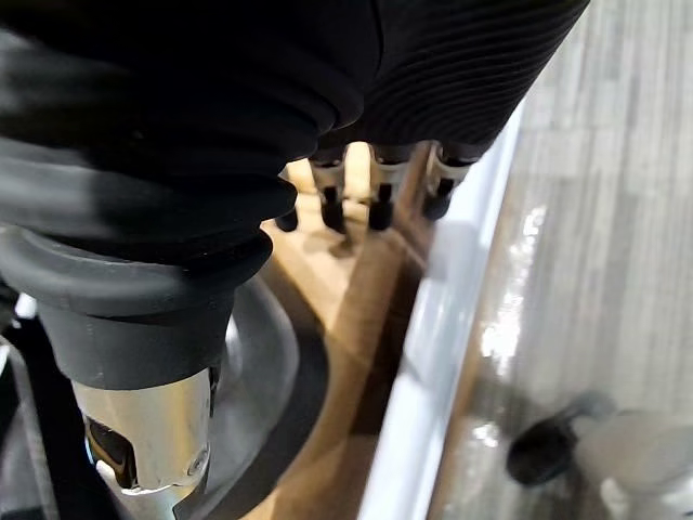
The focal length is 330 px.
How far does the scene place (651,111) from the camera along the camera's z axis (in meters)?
0.594

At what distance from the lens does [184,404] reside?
0.264 feet

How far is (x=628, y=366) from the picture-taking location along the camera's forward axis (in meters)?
0.527

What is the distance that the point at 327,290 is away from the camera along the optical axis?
7.18 inches

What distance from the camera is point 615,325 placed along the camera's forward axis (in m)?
0.547

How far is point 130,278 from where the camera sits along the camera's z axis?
0.056 m

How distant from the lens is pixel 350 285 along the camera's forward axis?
0.183 meters

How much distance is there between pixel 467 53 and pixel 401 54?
0.048 feet

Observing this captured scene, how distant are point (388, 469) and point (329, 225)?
0.440 feet

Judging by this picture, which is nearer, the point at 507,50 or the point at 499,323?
the point at 507,50

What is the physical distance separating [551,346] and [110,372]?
0.670 metres

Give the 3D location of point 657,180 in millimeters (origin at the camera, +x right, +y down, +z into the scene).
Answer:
(560, -167, 569)

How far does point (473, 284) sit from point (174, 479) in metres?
0.166

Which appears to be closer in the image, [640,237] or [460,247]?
[460,247]

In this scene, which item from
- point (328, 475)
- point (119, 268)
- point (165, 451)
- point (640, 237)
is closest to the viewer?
point (119, 268)

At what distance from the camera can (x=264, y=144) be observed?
0.183ft

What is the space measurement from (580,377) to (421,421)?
52.3 cm

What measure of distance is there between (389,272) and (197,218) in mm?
143

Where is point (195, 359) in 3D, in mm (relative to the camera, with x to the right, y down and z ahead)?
(-32, 19, 73)

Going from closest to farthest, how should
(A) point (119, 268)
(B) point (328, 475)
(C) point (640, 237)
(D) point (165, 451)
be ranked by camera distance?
(A) point (119, 268) < (D) point (165, 451) < (B) point (328, 475) < (C) point (640, 237)

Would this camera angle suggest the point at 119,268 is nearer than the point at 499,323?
Yes

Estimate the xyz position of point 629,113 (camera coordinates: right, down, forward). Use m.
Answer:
(0.546, -0.305, 0.608)

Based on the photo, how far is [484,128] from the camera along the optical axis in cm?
9.1
